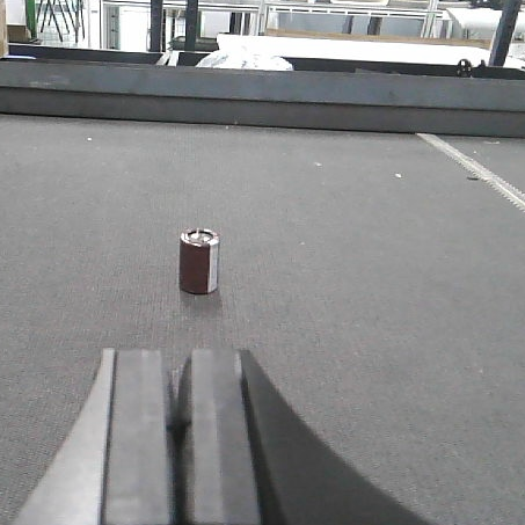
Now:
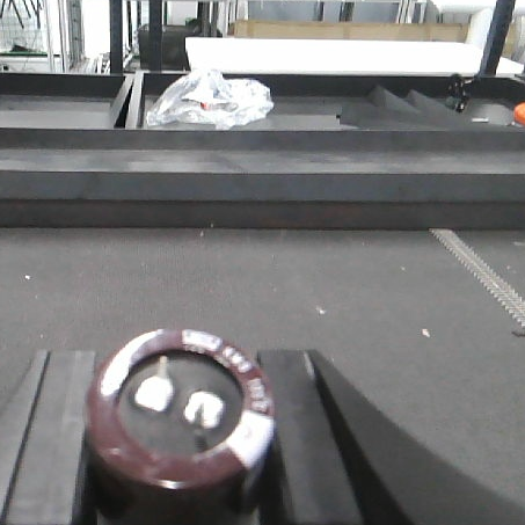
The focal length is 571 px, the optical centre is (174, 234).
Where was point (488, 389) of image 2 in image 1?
[441, 200]
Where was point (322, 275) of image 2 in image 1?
[322, 148]
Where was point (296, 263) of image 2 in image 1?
[301, 143]
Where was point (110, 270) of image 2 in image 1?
[153, 139]
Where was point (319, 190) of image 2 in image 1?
[324, 96]
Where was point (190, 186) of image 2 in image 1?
[218, 87]
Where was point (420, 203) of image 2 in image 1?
[408, 110]
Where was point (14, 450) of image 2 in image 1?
on the gripper
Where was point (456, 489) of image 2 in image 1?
on the gripper
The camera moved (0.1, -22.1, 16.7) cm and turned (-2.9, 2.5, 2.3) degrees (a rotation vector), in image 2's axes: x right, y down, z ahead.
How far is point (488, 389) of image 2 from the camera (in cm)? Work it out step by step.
In image 1: (441, 200)
Lens distortion: small
With the camera's turn undone = (441, 200) rotated by (2.9, -2.5, -2.3) degrees = (410, 162)
Disparity in y = 162 - 389 = -227 px
Pixels from centre = 162 - 234 = -72 px
Depth = (focal length * move down - pixels from centre * move ahead) / disparity = (571 * (-22.1) - (-72) * 16.7) / (-227) = (-12619.1 - (-1202.4)) / (-227) = -11416.7 / (-227) = 50.3 cm
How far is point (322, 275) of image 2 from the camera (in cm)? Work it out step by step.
In image 1: (322, 148)
Lens distortion: small
With the camera's turn undone = (322, 148) rotated by (2.9, -2.5, -2.3) degrees = (293, 114)
Disparity in y = 114 - 275 = -161 px
Pixels from centre = 114 - 234 = -120 px
Depth = (focal length * move down - pixels from centre * move ahead) / disparity = (571 * (-22.1) - (-120) * 16.7) / (-161) = (-12619.1 - (-2004)) / (-161) = -10615.1 / (-161) = 65.9 cm
